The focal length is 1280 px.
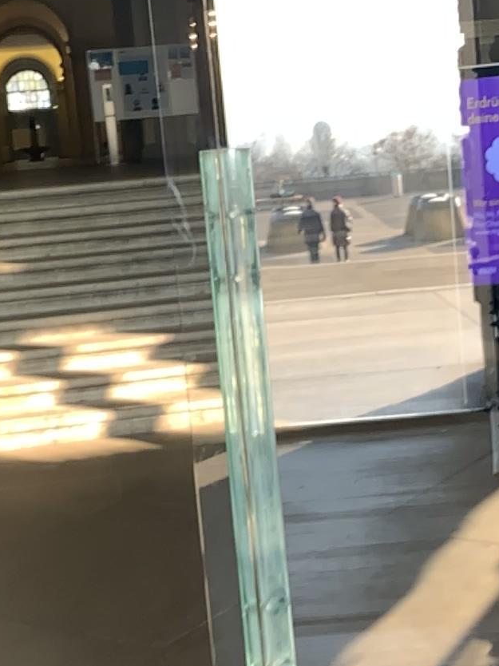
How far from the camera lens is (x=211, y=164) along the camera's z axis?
7.94 ft

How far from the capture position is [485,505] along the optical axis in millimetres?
4977

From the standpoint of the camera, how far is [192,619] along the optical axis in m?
4.21

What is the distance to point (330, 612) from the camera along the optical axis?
416 centimetres
